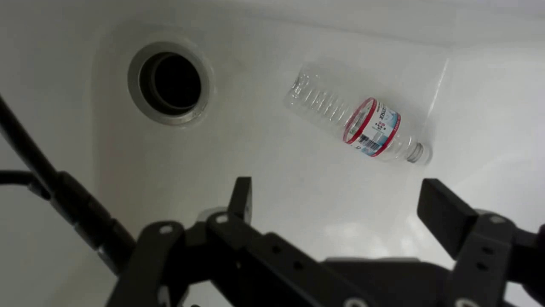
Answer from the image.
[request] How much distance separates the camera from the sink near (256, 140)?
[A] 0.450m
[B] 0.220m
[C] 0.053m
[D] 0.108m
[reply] A
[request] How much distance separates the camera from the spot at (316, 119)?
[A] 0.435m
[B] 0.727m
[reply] A
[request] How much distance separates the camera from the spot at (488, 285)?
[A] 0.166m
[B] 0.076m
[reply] B
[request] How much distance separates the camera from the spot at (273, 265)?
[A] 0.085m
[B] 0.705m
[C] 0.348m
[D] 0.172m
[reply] A
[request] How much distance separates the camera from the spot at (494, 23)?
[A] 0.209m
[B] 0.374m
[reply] B
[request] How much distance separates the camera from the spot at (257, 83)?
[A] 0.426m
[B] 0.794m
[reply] A
